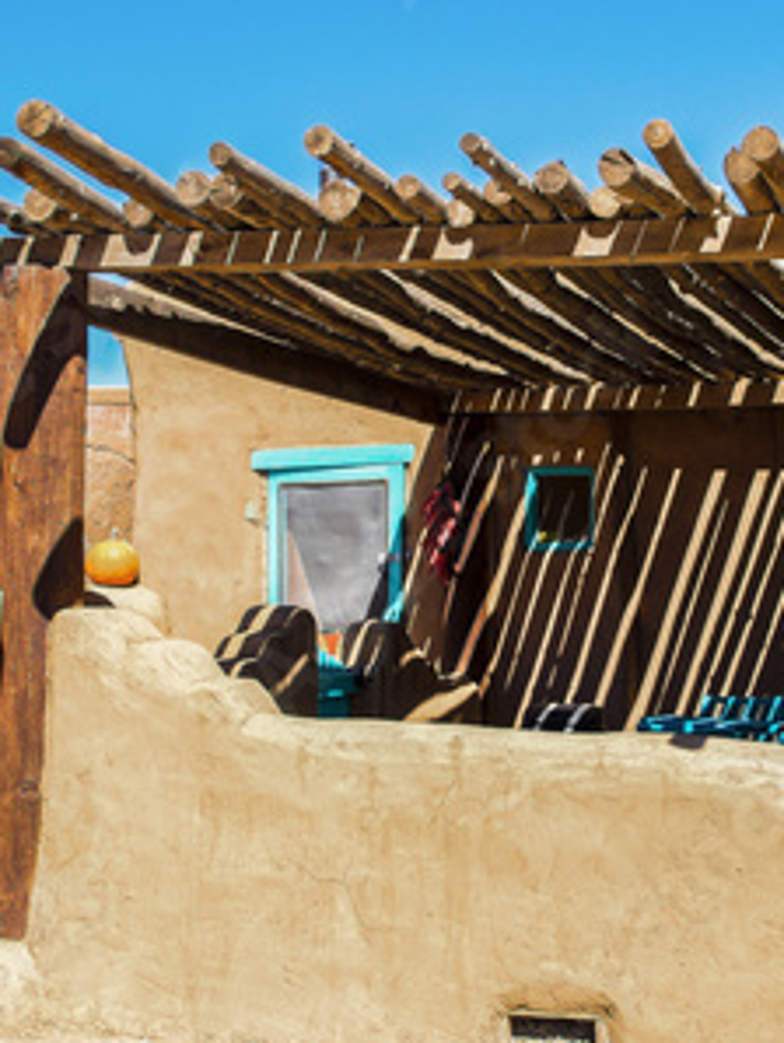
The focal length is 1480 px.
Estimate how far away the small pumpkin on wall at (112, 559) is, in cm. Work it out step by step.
Edge pixels: (84, 562), (140, 562)
Physical span ≈ 33.0 cm
Apparent span = 140 − 84 = 56 px
Depth = focal length × physical span / apparent span = 1480 × 33.0 / 56 = 872.1 cm
